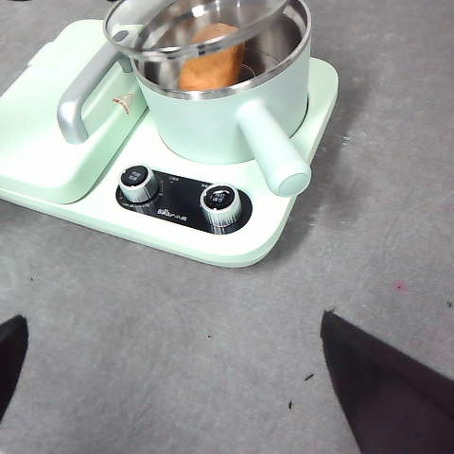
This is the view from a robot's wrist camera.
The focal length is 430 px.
TCP to the lid at pixel <191, 22> along tool axis (millimetres) ... 321
the steamer at pixel <228, 108> lateral offset from jaws (millimetres) ... right: 43
the orange-brown potato at pixel <210, 59> forward separation from the jaw tips along the gripper's axis (millimetres) ... 285
the steamer at pixel <228, 108> offset from the jaw tips along pointing direction (millimetres) ... 248
Wrist camera up/down from the gripper's centerline toward the orange-brown potato at pixel <210, 59> ... up
TCP centering move for the lid at pixel <191, 22> (millimetres) ... right: 15; up: 103
the orange-brown potato at pixel <210, 59> offset left or right of the jaws (millimetres) ... right: 30
